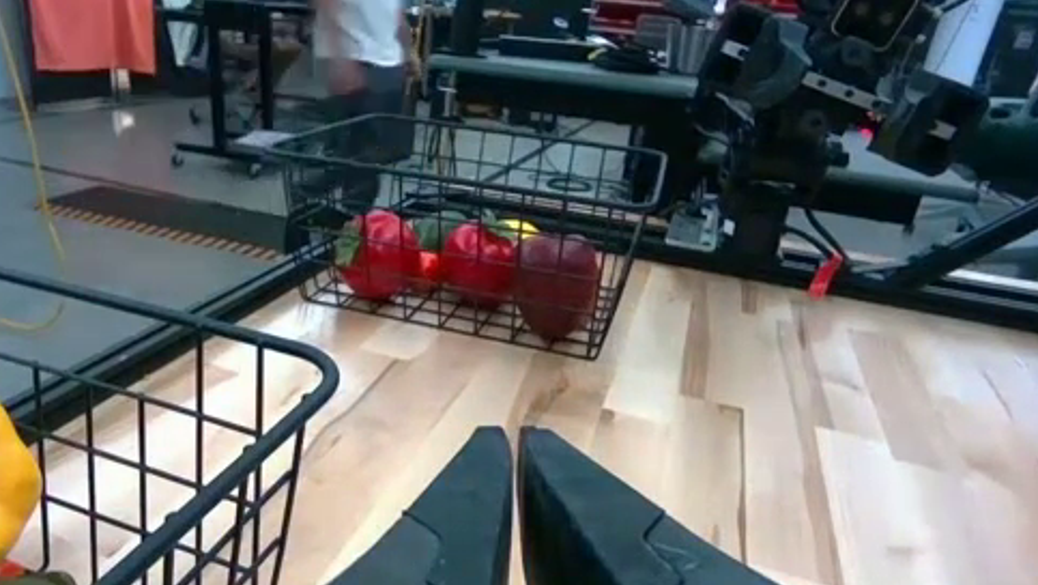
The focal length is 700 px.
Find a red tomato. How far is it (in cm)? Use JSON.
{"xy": [375, 248], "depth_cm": 53.7}
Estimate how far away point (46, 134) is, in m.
4.800
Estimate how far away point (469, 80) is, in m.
1.101
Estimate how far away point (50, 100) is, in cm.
554.0
